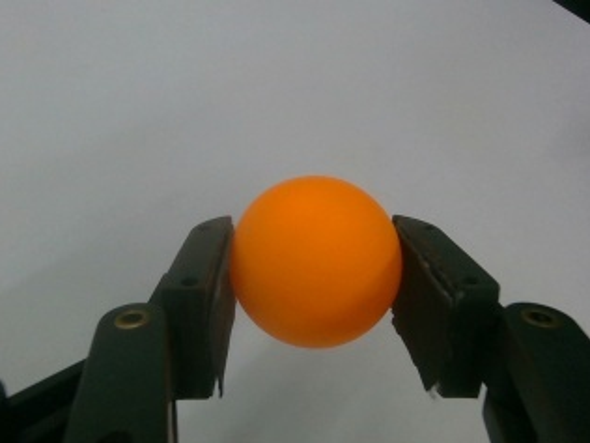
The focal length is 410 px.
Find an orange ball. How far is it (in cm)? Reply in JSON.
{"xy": [314, 271], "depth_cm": 6.9}
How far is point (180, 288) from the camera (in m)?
0.070
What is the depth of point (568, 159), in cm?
28.3
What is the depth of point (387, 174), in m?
0.241
